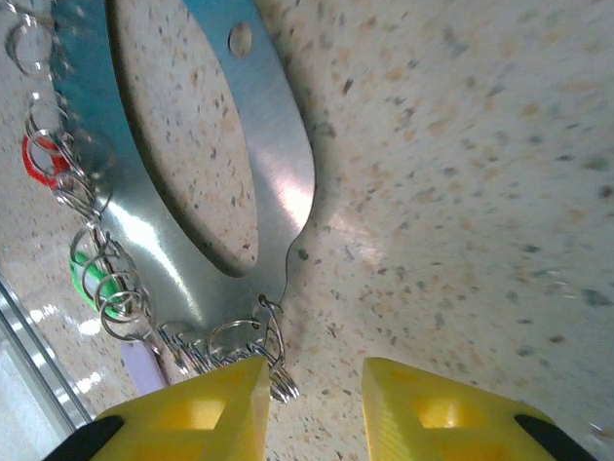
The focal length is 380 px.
Q: What's nearer the camera in this picture, the spot at column 555, row 320 or the spot at column 310, row 321? Tell me briefly.
A: The spot at column 555, row 320 sits closer.
Q: Tell me: the spot at column 81, row 210 or the spot at column 529, row 23, which is nearer the camera? Tell me briefly.
A: The spot at column 529, row 23, I think.
Q: Please tell me the depth of the spot at column 222, row 211 as seen from the camera. A rough figure will do. Tell me briefly.
A: Its depth is about 13 cm.
Q: What's the distance from my viewpoint to the spot at column 230, row 172? A rough figure will do. Tell me briefly.
A: The depth is 12 cm.
Q: Depth estimate for the spot at column 404, row 117, please. A rough figure will do. Tell me briefly.
A: 9 cm from the camera.
